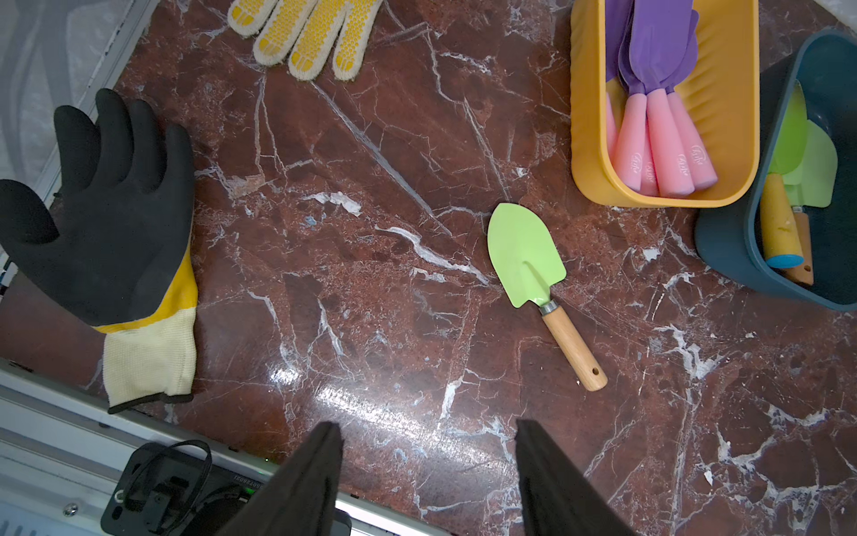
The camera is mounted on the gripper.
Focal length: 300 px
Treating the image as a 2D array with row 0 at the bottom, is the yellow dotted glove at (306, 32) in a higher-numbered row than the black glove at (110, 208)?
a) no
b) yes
b
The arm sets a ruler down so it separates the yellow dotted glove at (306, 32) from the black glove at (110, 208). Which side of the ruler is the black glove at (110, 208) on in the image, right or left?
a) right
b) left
b
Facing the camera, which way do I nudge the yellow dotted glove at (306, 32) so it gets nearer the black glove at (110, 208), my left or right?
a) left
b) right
b
